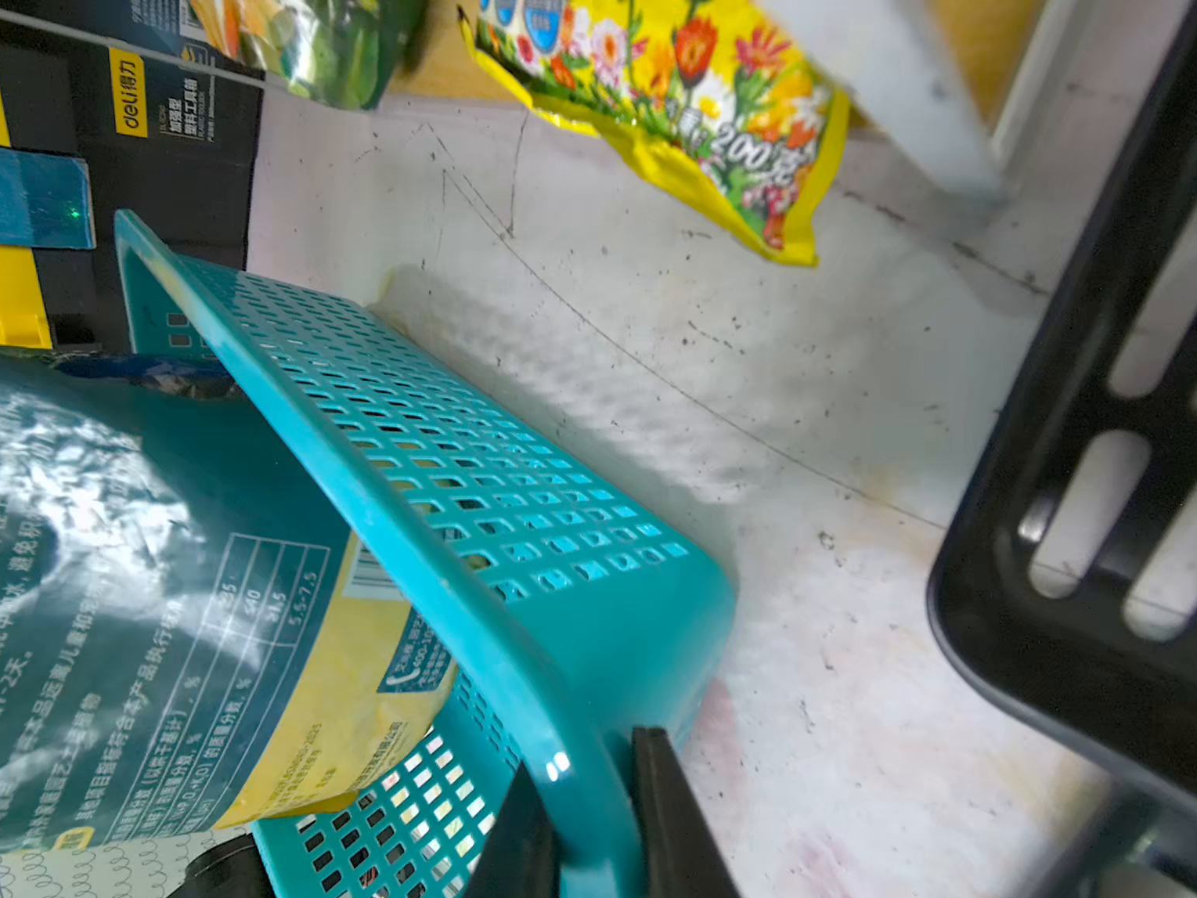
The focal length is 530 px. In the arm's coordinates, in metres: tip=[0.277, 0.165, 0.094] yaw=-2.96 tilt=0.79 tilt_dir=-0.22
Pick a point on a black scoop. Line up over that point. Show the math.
Black scoop: pixel (1188, 487)
Going straight down, the gripper lands at: (656, 710)
Offset right in the image ≈ 0.073 m
Offset up in the image ≈ 0.045 m
Image right, in the arm's axes = (cos(yaw), sin(yaw)) = (cos(-2.96), sin(-2.96)) = (-0.984, -0.181)
Image up, in the arm's axes = (-sin(yaw), cos(yaw)) = (0.181, -0.984)
Move = offset right × image right + offset up × image up = 0.073 × (-0.984, -0.181) + 0.045 × (0.181, -0.984) = (-0.064, -0.057) m
Goal = tip + move = (0.277, 0.165) + (-0.064, -0.057) = (0.213, 0.108) m
Distance to move = √((-0.064)² + (-0.057)²) = 0.086 m
Lined up before the move (within 0.02 m)? 0.086 ≥ 0.02, so no
